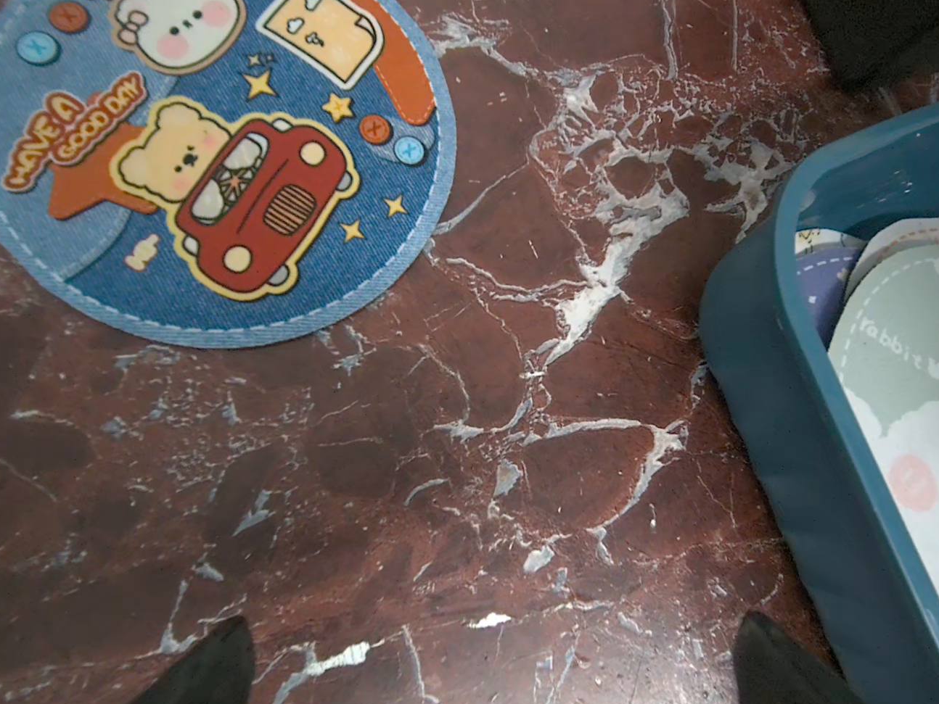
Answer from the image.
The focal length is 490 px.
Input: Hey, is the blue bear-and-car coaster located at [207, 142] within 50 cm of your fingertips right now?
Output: Yes.
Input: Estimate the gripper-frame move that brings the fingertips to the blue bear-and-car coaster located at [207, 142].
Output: Left by 11.4 cm; up by 7.2 cm; forward by 14.8 cm.
